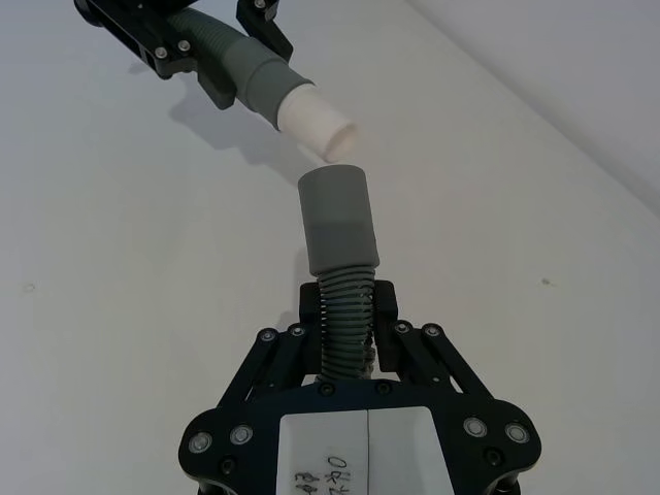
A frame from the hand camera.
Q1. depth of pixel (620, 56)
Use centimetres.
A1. 28.3 centimetres from the camera.

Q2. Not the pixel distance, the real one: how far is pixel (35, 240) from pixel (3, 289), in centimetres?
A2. Straight line: 2.8 centimetres.

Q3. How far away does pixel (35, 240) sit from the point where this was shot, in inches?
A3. Pixel (35, 240) sits about 8.2 inches away.

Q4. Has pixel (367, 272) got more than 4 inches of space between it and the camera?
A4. Yes.

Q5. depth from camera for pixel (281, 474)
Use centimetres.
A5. Approximately 9.1 centimetres.

